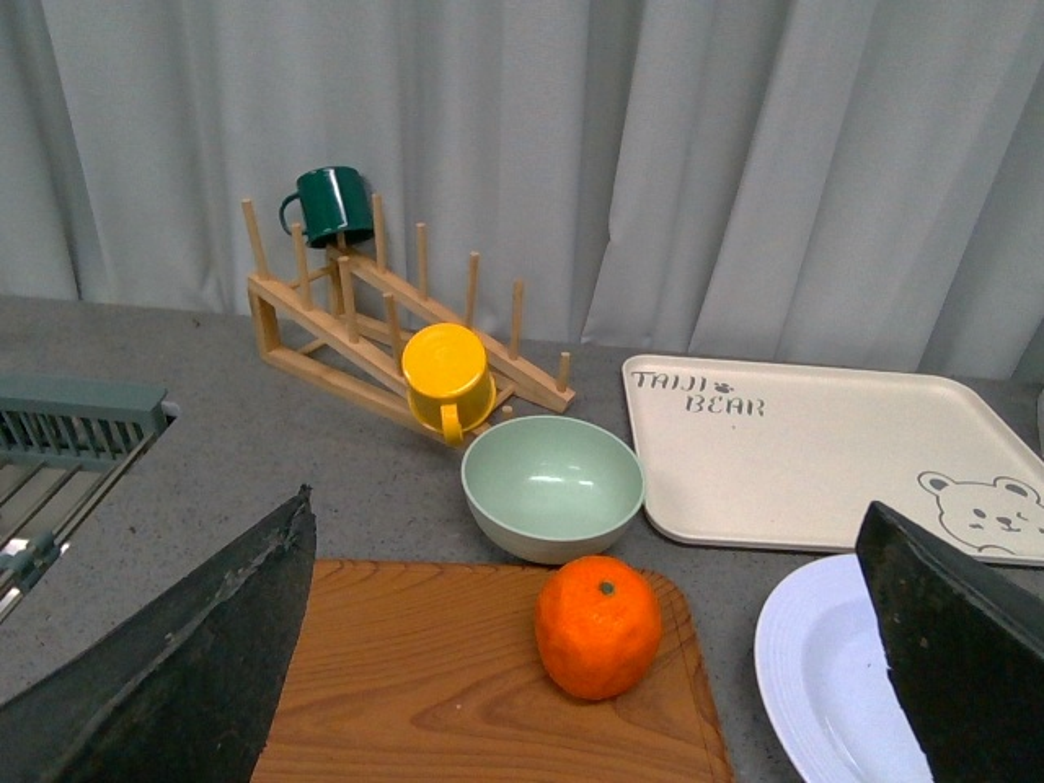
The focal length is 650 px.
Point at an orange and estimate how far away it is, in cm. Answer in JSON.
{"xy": [597, 625], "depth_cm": 35.1}
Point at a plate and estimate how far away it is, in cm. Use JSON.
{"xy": [814, 671], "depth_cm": 39.8}
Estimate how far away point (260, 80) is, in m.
0.65
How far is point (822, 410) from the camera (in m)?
0.68
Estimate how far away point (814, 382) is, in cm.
72.5
